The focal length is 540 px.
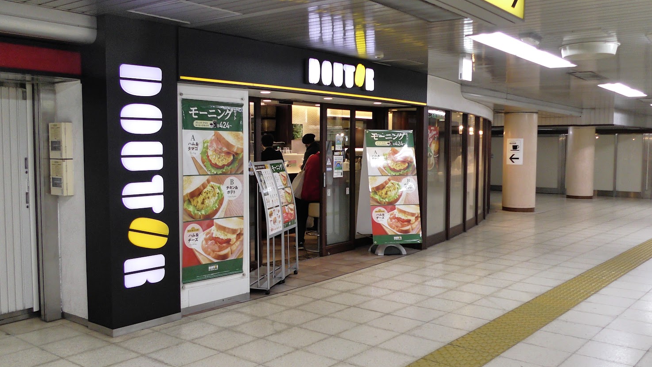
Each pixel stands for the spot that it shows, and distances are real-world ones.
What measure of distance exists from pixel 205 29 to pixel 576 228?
360 inches

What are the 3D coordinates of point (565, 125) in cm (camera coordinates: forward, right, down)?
(1623, 719, -175)

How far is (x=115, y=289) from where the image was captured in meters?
4.52

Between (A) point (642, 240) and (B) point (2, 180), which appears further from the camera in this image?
(A) point (642, 240)

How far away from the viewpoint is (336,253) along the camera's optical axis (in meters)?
8.13

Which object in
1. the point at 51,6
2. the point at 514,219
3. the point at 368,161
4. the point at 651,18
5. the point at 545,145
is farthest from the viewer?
the point at 545,145

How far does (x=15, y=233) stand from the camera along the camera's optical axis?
193 inches

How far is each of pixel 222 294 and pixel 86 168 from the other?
1782 millimetres

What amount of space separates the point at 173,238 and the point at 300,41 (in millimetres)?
2491

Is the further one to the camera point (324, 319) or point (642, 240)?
point (642, 240)

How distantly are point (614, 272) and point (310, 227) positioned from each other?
4945mm

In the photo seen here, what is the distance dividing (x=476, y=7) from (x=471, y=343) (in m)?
2.63

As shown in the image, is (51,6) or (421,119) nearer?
(51,6)

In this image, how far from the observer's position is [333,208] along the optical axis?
811 cm

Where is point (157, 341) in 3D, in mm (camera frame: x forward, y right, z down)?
(4414, -1377, 1296)

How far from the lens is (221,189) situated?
17.6 ft

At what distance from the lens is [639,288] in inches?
248

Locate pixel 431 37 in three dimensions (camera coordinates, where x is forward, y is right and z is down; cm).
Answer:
(581, 113, -156)

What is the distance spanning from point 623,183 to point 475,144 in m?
10.9

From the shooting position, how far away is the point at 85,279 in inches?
189

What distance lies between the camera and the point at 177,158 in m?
4.95

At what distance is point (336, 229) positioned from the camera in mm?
8246

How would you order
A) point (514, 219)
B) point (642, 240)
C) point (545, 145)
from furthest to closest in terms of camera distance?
point (545, 145)
point (514, 219)
point (642, 240)
